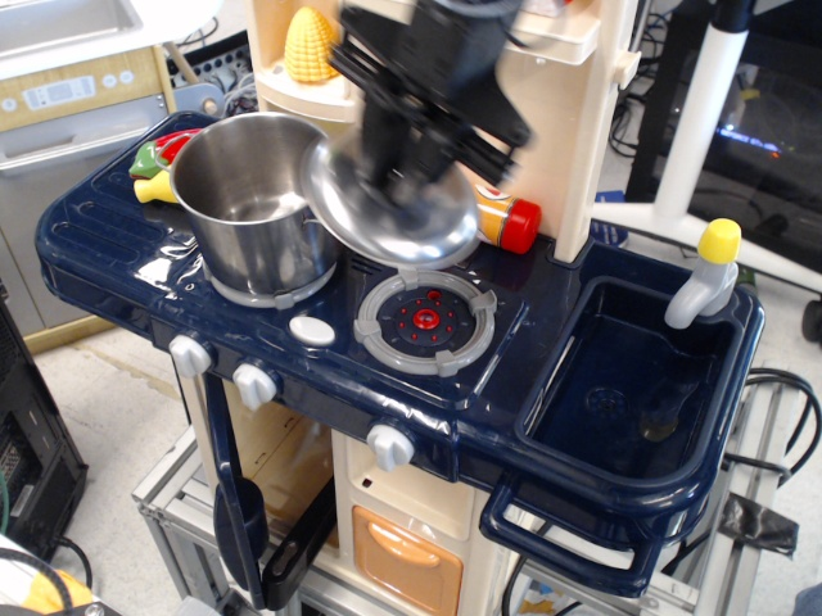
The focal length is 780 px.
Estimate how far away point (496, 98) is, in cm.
33.1
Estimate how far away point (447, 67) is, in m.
0.31
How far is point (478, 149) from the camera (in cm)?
33.7
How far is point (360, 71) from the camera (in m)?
0.35
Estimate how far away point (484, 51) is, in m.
0.32
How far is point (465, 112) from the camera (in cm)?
32.1
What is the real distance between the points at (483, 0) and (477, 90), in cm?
4.9
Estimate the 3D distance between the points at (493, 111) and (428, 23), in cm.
4.6
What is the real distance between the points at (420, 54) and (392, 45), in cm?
2.5
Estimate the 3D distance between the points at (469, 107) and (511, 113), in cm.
1.9
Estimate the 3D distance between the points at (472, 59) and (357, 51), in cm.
6.6
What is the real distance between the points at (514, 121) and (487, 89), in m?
0.02
